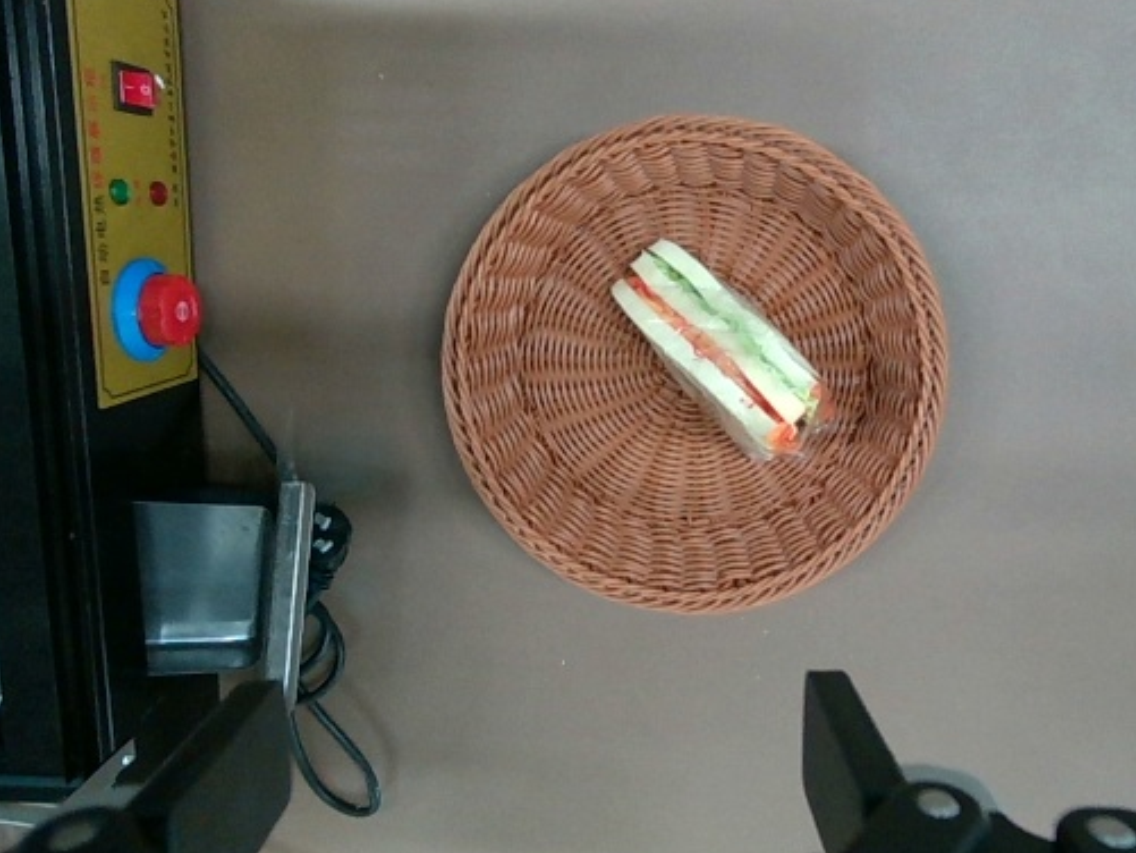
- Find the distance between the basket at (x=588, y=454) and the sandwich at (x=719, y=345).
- 14.5 cm
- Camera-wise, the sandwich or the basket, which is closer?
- The sandwich
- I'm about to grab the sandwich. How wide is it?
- 5.3 cm
